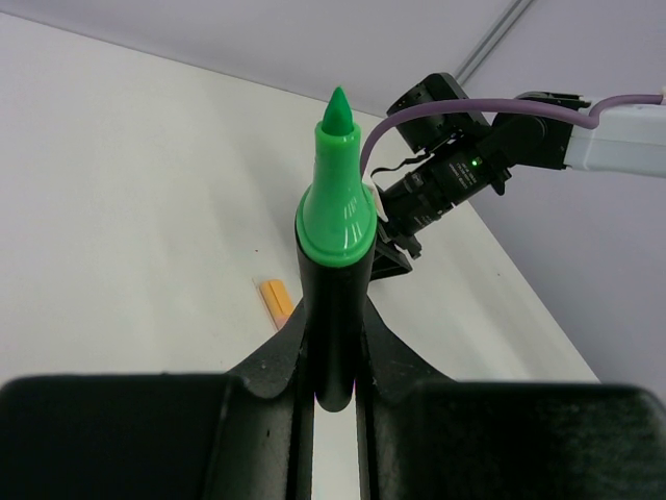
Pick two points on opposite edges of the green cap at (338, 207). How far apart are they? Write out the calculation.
Physical size ≈ 2.6 cm
Opposite edges: (326, 264), (357, 126)
Size in the image = sqrt((357 - 326)^2 + (264 - 126)^2) = 141 px
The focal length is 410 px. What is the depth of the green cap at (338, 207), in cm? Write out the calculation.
Depth = focal length * physical size / size in the image = 410 * 2.6 / 141 = 7.6 cm
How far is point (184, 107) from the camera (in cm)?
54.9
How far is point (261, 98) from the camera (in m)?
0.677
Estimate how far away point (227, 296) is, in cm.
39.7
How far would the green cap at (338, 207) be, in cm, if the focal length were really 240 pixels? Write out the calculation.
Depth = focal length * physical size / size in the image = 240 * 2.6 / 141 = 4.4 cm
